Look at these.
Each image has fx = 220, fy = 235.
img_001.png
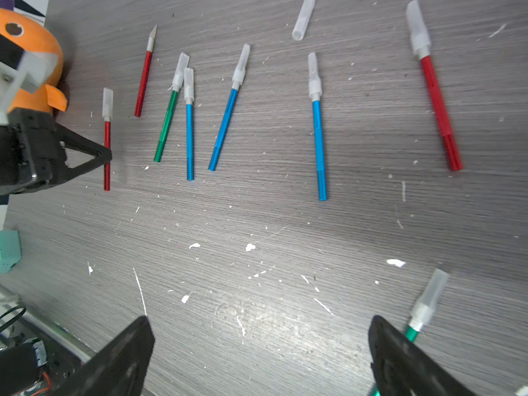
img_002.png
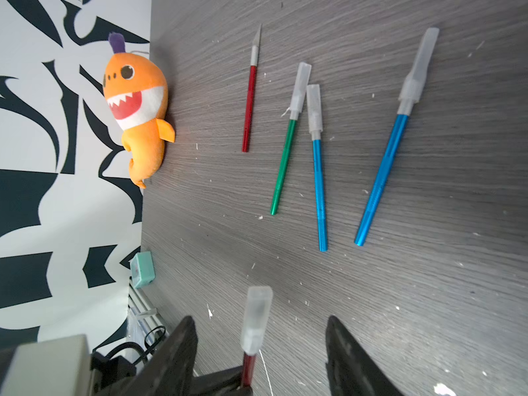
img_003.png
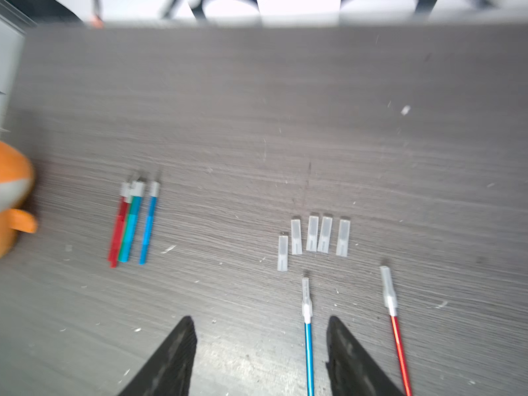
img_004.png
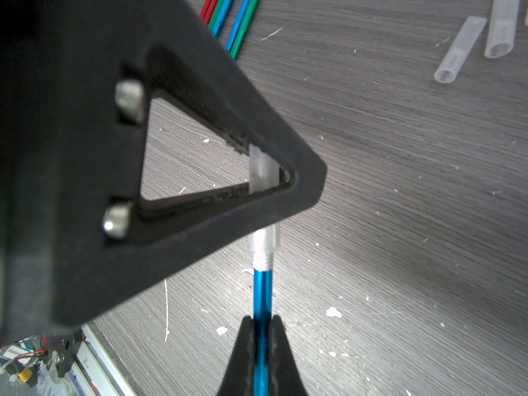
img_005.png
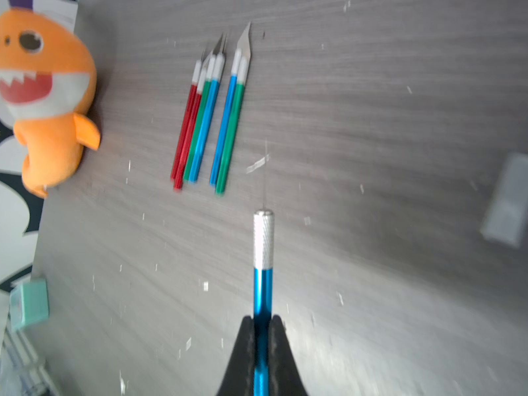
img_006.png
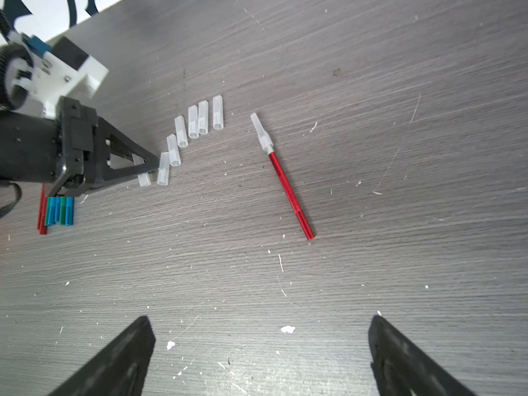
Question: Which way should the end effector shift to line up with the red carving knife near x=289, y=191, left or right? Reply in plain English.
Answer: Confirmed: right.

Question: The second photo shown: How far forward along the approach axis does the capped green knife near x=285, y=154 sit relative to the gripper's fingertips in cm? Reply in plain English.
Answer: Approximately 16.3 centimetres.

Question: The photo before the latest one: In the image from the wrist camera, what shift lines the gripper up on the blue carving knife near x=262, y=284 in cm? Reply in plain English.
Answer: Roughly 0.1 centimetres to the left and 2.9 centimetres up.

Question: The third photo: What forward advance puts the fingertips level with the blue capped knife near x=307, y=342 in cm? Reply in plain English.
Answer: I'd say 10.5 centimetres.

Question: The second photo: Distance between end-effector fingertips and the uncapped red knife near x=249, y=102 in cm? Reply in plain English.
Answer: Approximately 23.9 centimetres.

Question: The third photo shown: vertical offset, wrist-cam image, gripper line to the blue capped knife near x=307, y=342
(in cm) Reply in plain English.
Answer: A correction of 17.6 centimetres down.

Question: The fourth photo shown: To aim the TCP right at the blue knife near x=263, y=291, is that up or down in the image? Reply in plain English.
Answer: The answer is up.

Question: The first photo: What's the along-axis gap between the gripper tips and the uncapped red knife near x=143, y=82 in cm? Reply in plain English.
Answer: Close to 31.4 centimetres.

